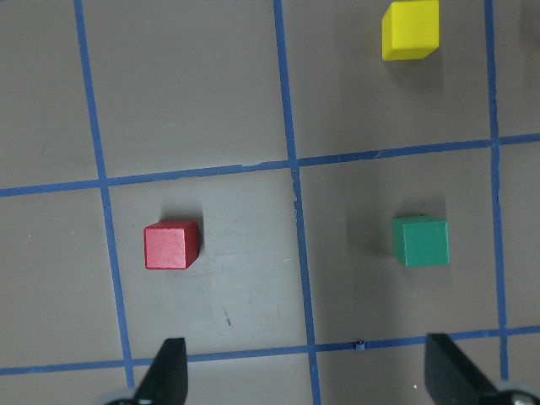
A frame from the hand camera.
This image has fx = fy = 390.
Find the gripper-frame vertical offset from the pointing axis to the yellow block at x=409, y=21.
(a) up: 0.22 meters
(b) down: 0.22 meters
a

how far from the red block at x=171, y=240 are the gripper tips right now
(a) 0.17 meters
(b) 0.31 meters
b

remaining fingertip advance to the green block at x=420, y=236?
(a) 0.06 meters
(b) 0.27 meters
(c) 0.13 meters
b

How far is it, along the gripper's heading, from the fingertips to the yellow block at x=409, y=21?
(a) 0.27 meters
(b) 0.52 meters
a

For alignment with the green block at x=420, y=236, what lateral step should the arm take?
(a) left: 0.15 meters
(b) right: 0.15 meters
b

